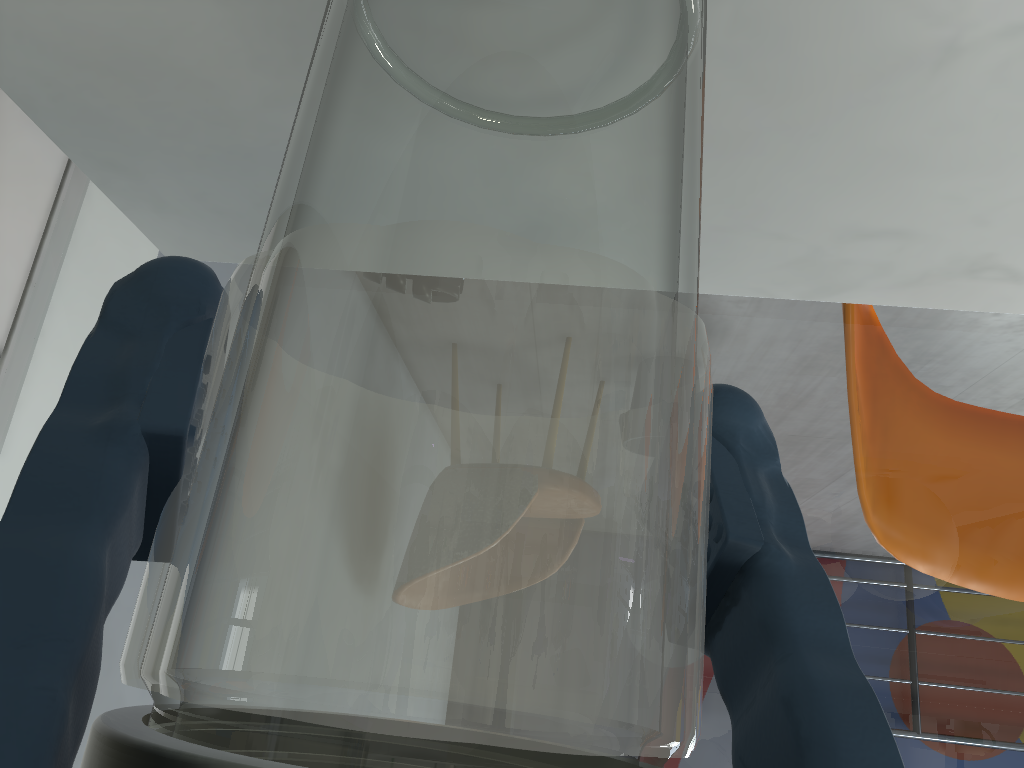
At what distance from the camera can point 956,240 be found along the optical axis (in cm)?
24.1

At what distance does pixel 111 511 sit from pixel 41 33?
0.170 metres

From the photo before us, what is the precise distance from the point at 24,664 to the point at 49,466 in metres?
0.025

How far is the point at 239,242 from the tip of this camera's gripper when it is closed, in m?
0.189

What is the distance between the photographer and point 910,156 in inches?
8.11

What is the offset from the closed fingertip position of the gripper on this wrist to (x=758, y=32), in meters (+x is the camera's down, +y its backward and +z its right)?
(-0.080, -0.037, 0.064)

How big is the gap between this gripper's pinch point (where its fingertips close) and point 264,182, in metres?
0.150

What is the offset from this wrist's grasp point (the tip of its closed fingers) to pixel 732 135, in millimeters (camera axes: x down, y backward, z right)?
(-68, -70, 67)

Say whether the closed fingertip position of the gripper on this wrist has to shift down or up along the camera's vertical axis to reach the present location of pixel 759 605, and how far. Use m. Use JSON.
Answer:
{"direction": "down", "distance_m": 0.025}

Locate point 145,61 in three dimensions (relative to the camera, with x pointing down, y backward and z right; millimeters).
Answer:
(-83, -203, -94)

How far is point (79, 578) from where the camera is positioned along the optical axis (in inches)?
2.86

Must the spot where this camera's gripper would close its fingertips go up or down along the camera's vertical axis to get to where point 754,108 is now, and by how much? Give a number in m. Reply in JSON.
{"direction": "up", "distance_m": 0.071}

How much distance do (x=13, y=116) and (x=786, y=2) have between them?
0.319m

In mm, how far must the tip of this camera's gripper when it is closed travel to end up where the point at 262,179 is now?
149

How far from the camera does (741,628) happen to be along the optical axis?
0.341 feet

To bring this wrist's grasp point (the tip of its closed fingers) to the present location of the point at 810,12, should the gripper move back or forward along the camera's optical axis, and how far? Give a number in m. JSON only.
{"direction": "forward", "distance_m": 0.030}

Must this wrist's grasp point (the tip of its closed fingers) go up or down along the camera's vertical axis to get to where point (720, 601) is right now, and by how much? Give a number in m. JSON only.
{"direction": "down", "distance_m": 0.028}

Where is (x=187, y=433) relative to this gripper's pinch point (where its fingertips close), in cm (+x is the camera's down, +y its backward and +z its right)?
(0.3, 4.3, -2.8)

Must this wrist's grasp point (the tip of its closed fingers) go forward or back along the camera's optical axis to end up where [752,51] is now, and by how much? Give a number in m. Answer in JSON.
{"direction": "forward", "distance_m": 0.042}

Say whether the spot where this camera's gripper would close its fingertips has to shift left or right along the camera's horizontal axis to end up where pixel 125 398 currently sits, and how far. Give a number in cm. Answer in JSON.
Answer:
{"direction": "left", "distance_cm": 3.6}
